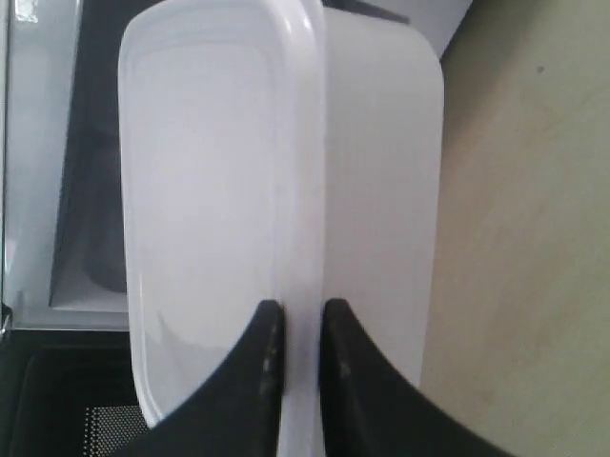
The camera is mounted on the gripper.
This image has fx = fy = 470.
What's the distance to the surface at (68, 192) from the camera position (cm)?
31.8
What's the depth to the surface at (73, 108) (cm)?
26.5
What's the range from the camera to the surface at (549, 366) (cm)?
23.0
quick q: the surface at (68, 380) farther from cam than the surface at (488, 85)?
Yes.
